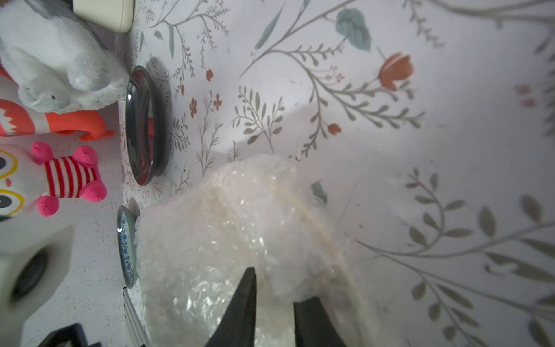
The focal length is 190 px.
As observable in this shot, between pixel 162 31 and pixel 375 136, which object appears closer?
pixel 375 136

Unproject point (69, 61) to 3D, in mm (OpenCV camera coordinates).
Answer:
(-300, -148, 282)

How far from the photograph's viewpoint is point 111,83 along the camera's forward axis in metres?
0.327

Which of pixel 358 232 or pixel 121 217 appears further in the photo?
pixel 121 217

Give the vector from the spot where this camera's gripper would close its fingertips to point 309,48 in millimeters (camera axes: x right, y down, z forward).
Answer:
(17, -109, 5)

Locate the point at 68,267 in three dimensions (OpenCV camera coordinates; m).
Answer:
(-0.497, 0.220, 0.466)

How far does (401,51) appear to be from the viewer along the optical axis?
0.240ft

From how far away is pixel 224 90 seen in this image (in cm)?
15.5

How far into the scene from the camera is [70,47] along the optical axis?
276 mm

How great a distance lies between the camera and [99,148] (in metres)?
0.463

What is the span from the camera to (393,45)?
7.5 cm

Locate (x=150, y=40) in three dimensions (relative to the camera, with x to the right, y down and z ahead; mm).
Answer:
(-176, -170, 272)

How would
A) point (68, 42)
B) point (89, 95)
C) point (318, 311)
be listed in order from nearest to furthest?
point (318, 311) → point (68, 42) → point (89, 95)

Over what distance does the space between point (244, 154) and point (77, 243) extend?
0.591 m

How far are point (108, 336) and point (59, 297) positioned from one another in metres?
0.175

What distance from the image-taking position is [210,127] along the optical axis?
0.566 ft

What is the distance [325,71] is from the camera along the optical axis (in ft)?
0.311

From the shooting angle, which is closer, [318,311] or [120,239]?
[318,311]

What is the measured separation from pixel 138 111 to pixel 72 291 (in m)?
0.502

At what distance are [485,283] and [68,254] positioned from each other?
70.6 centimetres

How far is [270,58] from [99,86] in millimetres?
336

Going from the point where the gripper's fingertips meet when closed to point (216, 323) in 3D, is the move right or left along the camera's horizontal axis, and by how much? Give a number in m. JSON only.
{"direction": "left", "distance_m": 0.033}

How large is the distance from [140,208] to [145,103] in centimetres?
19.8

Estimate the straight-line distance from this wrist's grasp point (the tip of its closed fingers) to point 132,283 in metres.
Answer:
0.432

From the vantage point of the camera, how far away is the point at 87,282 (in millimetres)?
493

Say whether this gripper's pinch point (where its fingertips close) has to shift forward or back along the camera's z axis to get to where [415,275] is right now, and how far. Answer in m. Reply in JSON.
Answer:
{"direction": "back", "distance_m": 0.021}

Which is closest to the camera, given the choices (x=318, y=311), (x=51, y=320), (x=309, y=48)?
(x=318, y=311)
